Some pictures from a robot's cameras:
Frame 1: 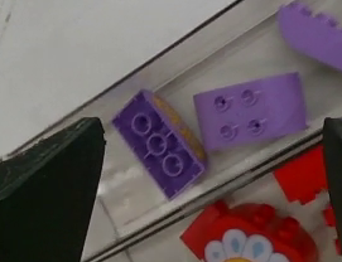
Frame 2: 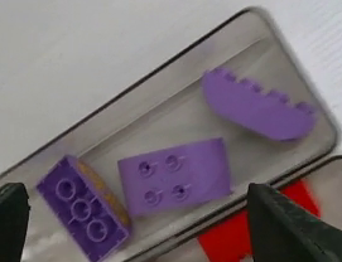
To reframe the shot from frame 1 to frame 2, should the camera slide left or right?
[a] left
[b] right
[b] right
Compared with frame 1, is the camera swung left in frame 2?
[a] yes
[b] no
[b] no
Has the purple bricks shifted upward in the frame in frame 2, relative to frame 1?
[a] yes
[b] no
[b] no
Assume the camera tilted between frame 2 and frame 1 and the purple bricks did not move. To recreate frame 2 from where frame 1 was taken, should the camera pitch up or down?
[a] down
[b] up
[b] up
